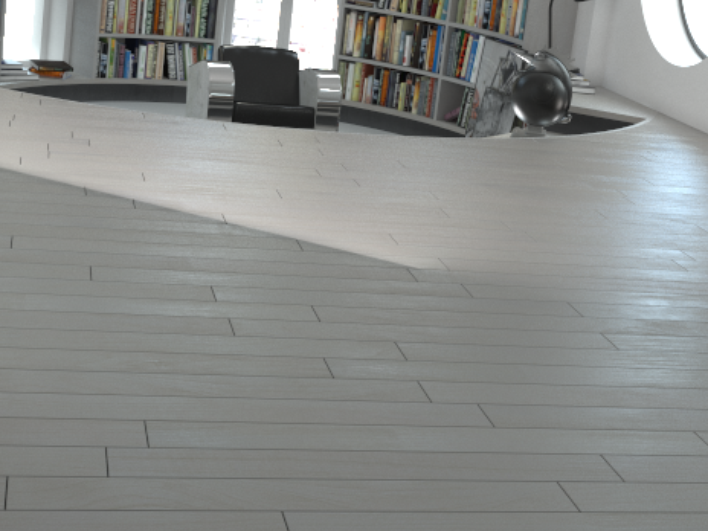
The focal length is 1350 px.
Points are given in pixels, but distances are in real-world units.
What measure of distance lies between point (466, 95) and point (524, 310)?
19.5 feet

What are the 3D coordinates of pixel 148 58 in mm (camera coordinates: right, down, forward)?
(-1542, -1553, 10102)

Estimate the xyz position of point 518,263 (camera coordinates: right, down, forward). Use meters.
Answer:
(0.52, -0.01, 4.31)

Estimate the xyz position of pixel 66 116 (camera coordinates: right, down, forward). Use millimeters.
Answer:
(-1220, -632, 5736)

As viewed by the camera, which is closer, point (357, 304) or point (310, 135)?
point (357, 304)

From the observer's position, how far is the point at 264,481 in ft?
8.53

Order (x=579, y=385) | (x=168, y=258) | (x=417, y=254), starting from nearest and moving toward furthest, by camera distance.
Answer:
(x=579, y=385)
(x=168, y=258)
(x=417, y=254)

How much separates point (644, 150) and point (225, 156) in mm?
2327

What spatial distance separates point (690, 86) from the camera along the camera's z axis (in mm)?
7584

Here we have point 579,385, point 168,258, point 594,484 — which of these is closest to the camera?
point 594,484

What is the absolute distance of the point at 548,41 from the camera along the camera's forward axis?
8.40 m

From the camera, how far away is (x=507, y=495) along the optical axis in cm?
266

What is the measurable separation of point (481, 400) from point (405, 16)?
23.3 ft

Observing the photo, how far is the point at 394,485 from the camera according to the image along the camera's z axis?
2646 mm

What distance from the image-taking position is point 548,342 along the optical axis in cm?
358

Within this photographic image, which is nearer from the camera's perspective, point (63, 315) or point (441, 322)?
point (63, 315)

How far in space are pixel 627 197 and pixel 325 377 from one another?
2.66 meters

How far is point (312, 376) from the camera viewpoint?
3.15 meters

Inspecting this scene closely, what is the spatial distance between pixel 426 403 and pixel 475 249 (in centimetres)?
141

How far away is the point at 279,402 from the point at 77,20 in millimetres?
7521

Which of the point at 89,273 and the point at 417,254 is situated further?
the point at 417,254

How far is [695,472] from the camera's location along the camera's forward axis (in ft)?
9.42

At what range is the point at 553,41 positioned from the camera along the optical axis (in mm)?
8927
